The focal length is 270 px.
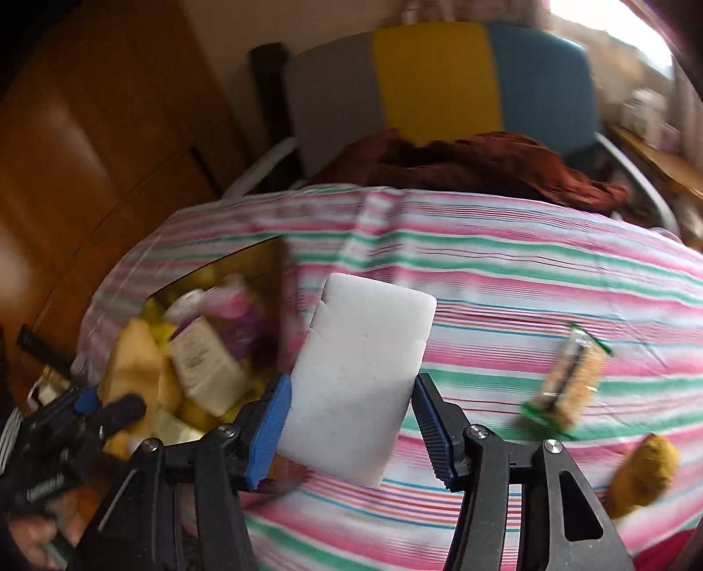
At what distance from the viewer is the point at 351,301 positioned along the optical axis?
0.138 meters

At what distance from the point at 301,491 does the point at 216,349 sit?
0.495 ft

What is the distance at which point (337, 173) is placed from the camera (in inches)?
21.43

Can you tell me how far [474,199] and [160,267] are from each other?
67.4 centimetres

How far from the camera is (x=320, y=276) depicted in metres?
0.330

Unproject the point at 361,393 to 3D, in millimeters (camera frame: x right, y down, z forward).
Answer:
(5, 39, 120)

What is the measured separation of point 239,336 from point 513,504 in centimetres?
30.1

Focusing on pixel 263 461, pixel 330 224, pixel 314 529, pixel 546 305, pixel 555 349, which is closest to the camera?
pixel 263 461

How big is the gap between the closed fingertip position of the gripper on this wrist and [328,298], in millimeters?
45

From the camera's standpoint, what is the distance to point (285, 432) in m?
0.120

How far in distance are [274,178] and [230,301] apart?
0.791 m

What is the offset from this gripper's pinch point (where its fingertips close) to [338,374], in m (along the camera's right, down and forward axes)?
(-0.007, -0.005, -0.004)

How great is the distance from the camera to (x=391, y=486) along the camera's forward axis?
172 mm

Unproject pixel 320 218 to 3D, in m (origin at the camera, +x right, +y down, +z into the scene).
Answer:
(-0.047, -0.142, 0.413)

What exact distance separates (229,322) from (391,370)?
0.808 feet

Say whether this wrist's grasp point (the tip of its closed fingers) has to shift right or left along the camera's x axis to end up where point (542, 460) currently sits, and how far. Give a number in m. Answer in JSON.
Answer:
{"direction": "right", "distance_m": 0.058}

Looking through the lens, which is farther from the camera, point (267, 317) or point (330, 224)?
point (330, 224)

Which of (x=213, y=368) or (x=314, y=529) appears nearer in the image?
(x=314, y=529)

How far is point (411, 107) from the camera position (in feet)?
2.240

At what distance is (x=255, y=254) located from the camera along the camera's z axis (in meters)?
0.337

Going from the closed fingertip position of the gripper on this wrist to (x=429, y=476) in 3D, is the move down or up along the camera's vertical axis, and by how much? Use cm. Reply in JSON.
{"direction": "down", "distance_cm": 9.2}

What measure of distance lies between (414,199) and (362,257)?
13.6 centimetres

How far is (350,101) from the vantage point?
2.396ft

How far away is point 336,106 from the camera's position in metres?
0.761

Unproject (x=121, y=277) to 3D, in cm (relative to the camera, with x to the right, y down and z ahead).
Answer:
(-71.5, -9.5, 61.4)

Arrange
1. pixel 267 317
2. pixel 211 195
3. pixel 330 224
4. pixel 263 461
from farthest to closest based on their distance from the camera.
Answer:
1. pixel 211 195
2. pixel 330 224
3. pixel 267 317
4. pixel 263 461

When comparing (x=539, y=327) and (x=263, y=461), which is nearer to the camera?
(x=263, y=461)
